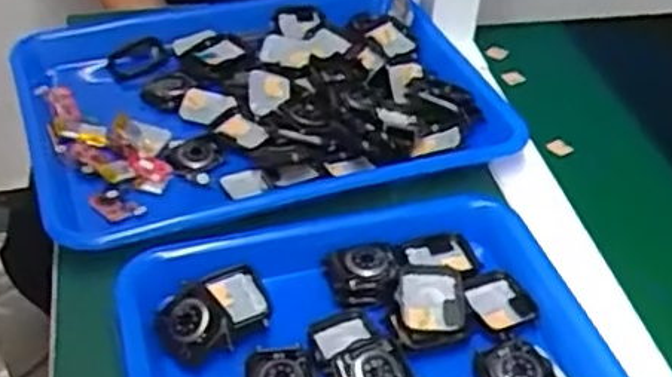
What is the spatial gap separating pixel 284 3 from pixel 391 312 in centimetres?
32.2

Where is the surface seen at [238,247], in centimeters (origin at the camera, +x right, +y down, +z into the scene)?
(-5.9, 3.5, 51.0)

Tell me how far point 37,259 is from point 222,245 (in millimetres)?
1011

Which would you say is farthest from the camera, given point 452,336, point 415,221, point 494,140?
point 494,140

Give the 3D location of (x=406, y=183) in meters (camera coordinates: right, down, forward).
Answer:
(0.048, -0.003, 0.575)

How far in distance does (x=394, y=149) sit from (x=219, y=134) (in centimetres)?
12.9

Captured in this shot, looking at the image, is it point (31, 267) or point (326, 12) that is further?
point (31, 267)

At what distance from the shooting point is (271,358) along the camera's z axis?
461 mm

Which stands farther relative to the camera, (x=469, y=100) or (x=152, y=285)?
(x=469, y=100)

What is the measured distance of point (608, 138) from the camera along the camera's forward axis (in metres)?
0.869

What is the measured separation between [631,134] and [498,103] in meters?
0.296

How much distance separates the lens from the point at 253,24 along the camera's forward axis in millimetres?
704

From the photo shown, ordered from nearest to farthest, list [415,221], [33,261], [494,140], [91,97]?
[415,221] → [494,140] → [91,97] → [33,261]

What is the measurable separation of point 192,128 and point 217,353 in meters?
0.211

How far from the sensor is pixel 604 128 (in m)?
0.864

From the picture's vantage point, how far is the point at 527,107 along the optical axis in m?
0.842

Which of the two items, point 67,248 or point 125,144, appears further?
point 125,144

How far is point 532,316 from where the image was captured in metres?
0.490

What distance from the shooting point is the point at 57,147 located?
1.932 feet

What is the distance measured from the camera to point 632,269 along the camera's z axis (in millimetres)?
911

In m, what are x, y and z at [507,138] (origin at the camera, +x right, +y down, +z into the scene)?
(0.119, -0.034, 0.590)

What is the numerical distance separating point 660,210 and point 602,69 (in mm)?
171

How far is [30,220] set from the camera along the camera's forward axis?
4.607ft
